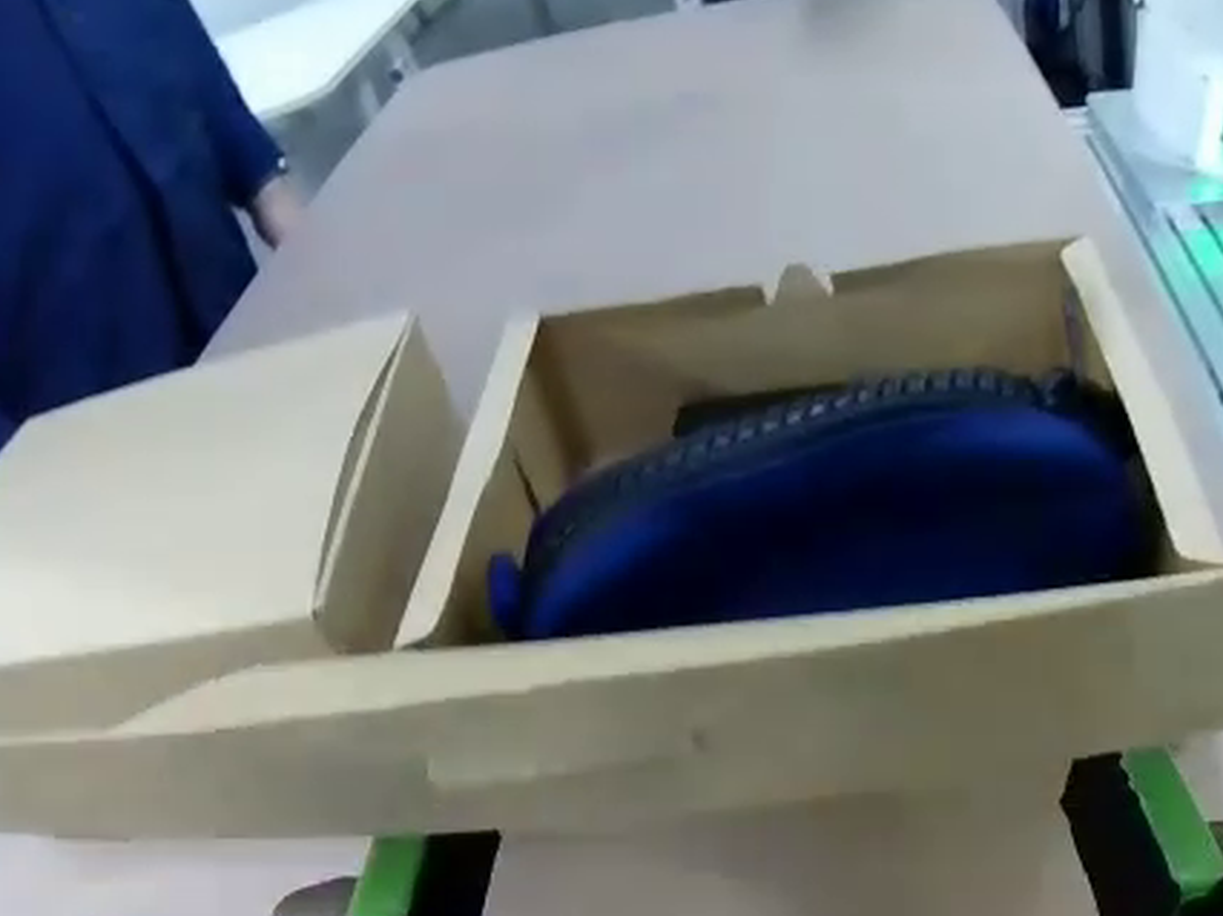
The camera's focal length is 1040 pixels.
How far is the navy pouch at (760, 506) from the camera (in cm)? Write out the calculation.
Real size ≈ 19.9 cm
Edge pixels: (532, 532), (1140, 464)
Size in the image = sqrt((1140 - 532)^2 + (532 - 464)^2) = 612 px
Distance = focal length * real size / size in the image = 1040 * 19.9 / 612 = 33.8 cm
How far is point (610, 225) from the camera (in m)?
0.66
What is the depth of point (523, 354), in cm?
41.5
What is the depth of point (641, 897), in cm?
32.4
